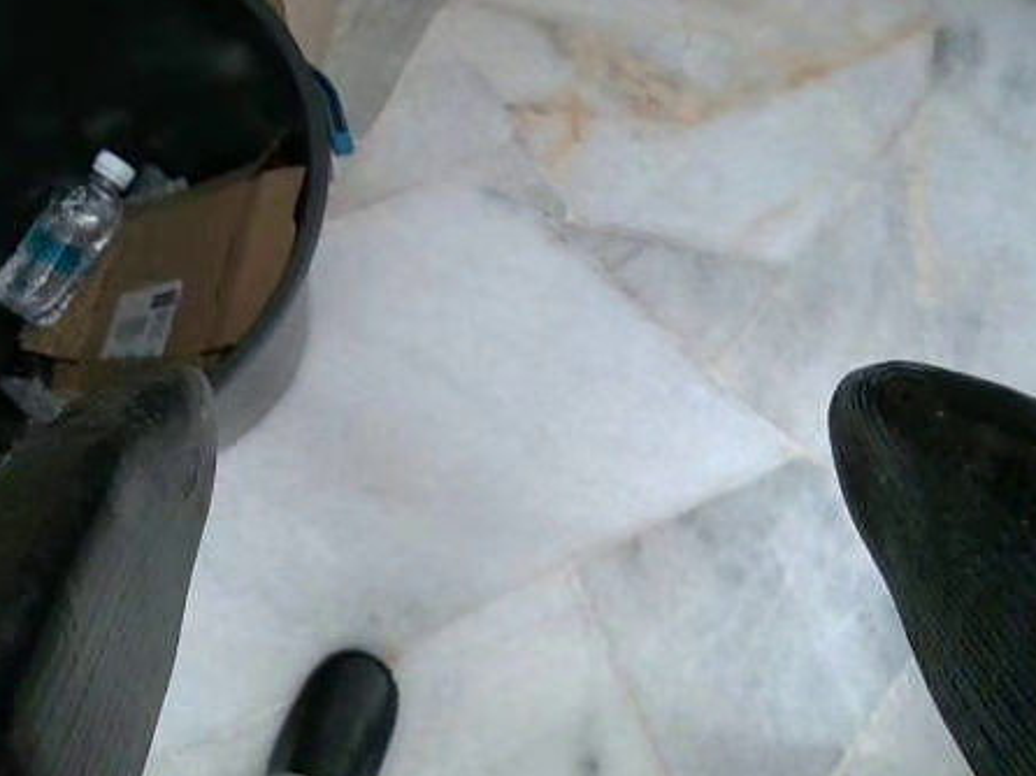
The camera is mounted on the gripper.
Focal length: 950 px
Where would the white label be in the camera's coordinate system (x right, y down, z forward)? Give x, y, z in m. -0.149, -0.003, 0.591
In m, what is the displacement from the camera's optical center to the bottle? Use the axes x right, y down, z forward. -0.245, -0.025, 0.673
